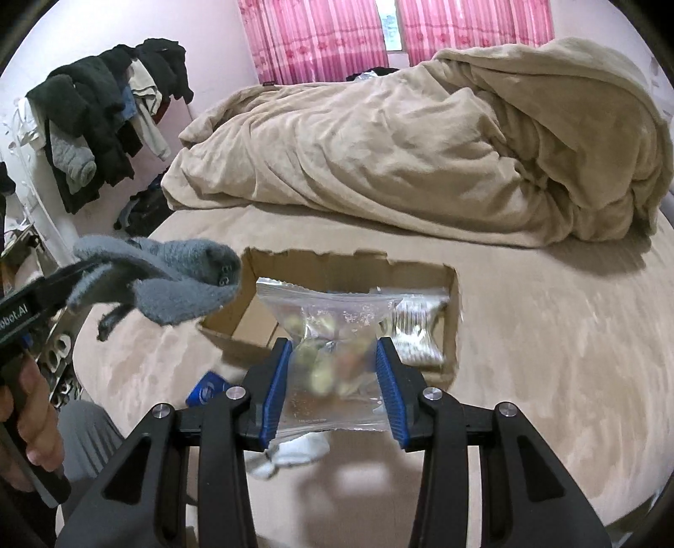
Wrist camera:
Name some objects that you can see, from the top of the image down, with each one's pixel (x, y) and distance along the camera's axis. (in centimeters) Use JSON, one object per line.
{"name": "cardboard box", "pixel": [245, 331], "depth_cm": 30.4}
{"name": "blue packet", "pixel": [211, 384], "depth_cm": 24.3}

